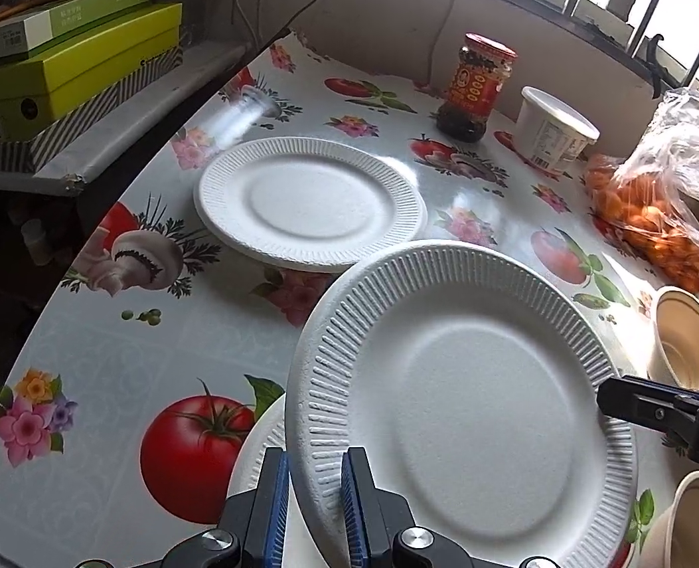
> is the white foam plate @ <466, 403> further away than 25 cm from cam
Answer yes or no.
No
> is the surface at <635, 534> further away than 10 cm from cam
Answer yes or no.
Yes
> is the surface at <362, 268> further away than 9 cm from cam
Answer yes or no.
Yes
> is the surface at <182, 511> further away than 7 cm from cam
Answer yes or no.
Yes
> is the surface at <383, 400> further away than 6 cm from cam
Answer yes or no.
Yes
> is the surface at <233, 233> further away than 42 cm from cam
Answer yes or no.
No
